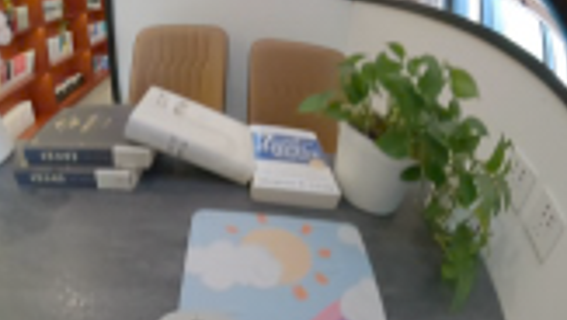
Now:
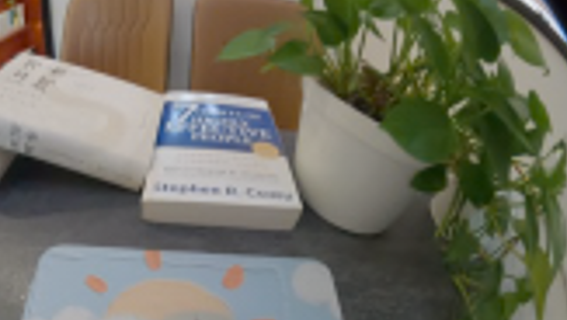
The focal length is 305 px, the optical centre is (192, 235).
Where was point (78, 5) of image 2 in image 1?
[144, 42]
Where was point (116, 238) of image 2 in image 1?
[237, 208]
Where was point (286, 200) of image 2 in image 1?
[332, 190]
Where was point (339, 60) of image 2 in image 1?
[359, 110]
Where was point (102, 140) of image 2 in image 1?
[226, 152]
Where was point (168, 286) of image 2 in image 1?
[272, 232]
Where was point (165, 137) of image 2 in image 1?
[259, 153]
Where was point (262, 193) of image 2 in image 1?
[318, 185]
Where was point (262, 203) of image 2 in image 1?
[319, 190]
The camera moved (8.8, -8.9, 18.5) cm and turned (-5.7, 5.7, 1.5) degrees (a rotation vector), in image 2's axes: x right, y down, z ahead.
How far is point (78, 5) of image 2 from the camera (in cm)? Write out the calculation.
Match in image 1: (144, 42)
Lens distortion: too large to triangulate
Depth by eye ~ 81.2 cm
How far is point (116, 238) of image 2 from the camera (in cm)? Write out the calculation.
Match in image 1: (237, 208)
Lens distortion: small
Without the rotation = (237, 208) rotated by (5.7, -5.7, -1.5) degrees = (206, 177)
Parallax in x = 206 - 116 = 90 px
Pixels from centre = 206 - 192 = 14 px
Depth = (focal length * move right - pixels from centre * move ahead) / parallax = (305 * 8.8 - 14 * 18.5) / 90 = (2684 - 259) / 90 = 2425 / 90 = 26.9 cm
